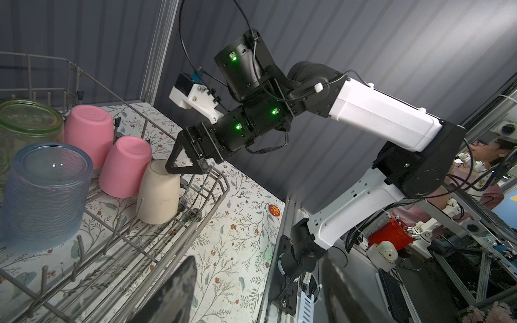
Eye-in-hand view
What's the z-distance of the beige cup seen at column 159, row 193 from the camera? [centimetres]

32.9 centimetres

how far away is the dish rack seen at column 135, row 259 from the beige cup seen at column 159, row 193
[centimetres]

12.9 centimetres

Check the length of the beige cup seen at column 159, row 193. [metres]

0.121 metres

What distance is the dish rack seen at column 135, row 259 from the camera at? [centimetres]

34.1 centimetres

